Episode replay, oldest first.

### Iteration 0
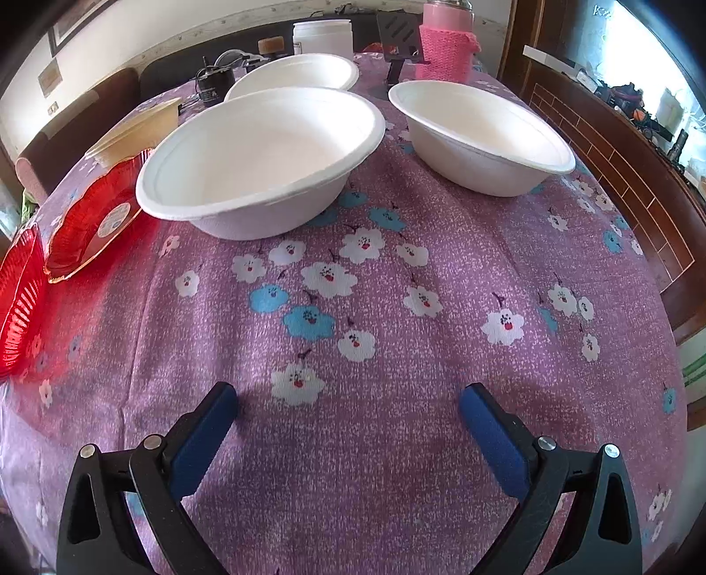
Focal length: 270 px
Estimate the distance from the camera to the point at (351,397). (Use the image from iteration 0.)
about 0.113 metres

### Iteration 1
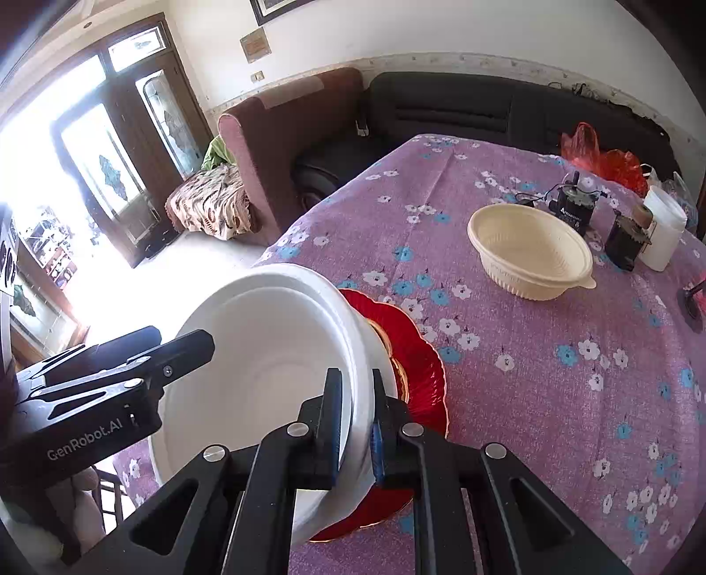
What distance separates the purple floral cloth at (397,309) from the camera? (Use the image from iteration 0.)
about 0.131 metres
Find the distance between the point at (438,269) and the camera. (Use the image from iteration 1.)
about 0.291 metres
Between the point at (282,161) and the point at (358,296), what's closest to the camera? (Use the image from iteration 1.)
the point at (358,296)
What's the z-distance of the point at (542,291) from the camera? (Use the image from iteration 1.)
about 0.207 metres
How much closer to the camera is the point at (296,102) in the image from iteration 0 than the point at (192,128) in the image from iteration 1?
2.053 metres
